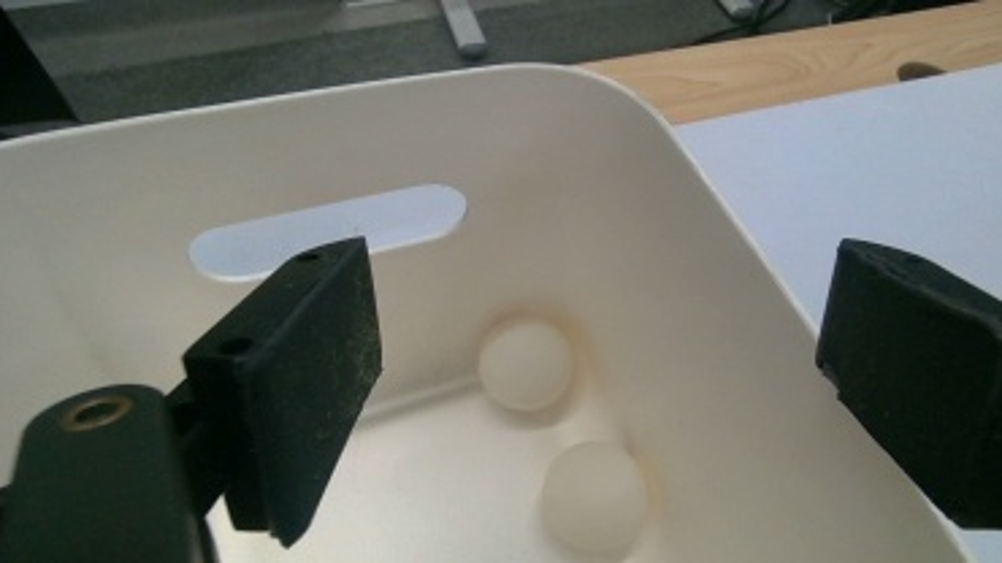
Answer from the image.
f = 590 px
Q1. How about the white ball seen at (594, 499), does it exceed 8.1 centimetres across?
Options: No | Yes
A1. No

